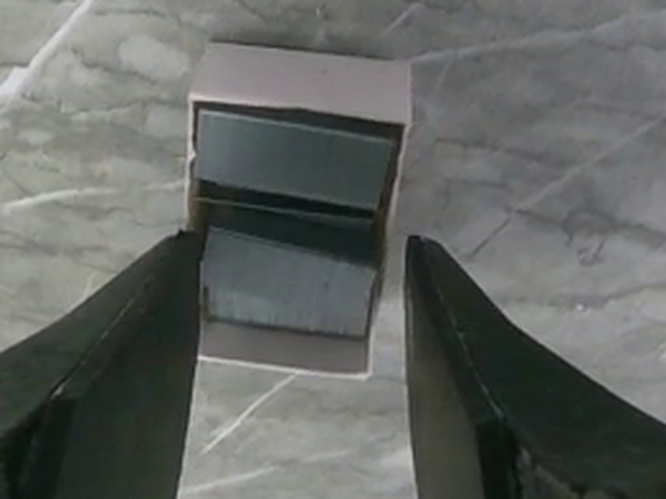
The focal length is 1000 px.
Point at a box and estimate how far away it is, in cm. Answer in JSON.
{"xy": [300, 135], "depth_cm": 13.8}
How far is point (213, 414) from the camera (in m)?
0.19
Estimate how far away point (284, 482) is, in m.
0.21
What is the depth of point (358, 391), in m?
0.19
